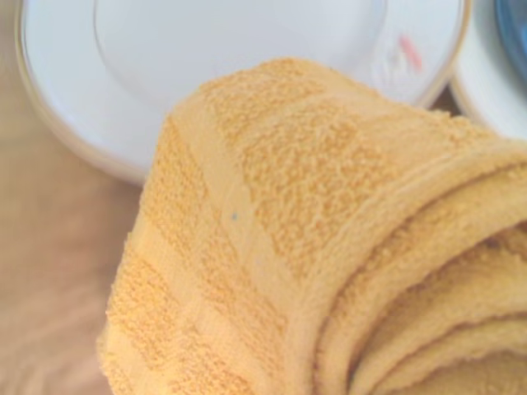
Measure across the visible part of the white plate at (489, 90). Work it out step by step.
Real size ≈ 3.5 cm
Edge pixels: (451, 89), (511, 65)
Apparent size = √((511 − 451)² + (89 − 65)²) = 65 px
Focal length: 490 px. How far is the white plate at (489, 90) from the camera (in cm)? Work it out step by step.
Distance from the camera = focal length × real size / apparent size = 490 × 3.5 / 65 = 26.4 cm
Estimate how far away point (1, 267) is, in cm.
25.6
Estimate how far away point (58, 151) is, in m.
0.28
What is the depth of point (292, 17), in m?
0.28
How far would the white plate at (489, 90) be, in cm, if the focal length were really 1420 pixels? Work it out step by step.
Distance from the camera = focal length × real size / apparent size = 1420 × 3.5 / 65 = 76.5 cm
